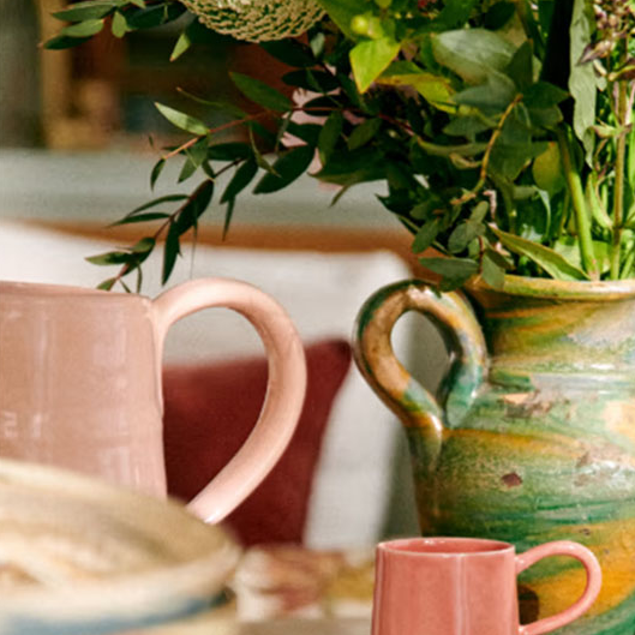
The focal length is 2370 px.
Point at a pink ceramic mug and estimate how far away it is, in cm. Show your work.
Position in the image: (463, 599)
Endpoints: (373, 610), (599, 580)
Span in pixels = sqrt((599 - 373)^2 + (610 - 580)^2) = 228 px
Actual span: about 13.6 cm
Depth = focal length * actual span / span in pixels = 2370 * 13.6 / 228 = 141.4 cm
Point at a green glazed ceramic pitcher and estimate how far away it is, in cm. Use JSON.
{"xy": [563, 442], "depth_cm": 157.6}
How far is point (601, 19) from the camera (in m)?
1.47
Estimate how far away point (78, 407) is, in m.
1.30
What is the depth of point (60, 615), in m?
0.92
